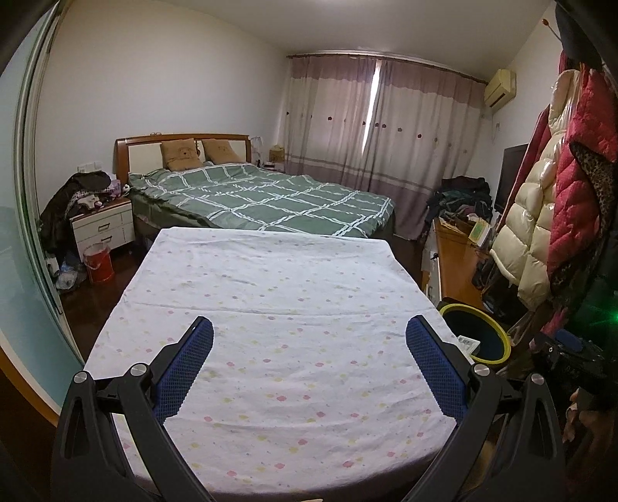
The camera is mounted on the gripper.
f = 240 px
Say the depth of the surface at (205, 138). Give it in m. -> 2.44
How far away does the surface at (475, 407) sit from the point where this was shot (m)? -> 0.05
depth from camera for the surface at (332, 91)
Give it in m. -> 2.93
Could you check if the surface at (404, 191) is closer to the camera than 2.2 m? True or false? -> false
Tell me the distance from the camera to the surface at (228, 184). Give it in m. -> 2.06
